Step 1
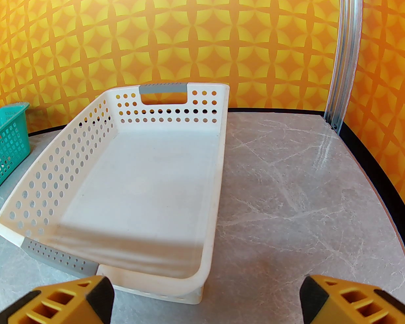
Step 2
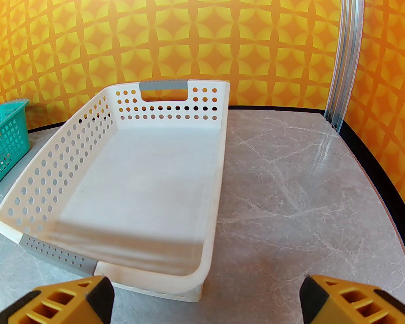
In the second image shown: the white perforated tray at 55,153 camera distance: 22.4 cm.
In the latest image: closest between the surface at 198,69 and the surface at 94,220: The surface at 94,220.
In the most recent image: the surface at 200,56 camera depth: 38.2 cm.
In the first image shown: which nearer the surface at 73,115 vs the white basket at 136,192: The white basket at 136,192.
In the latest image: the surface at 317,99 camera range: 42.7 cm.
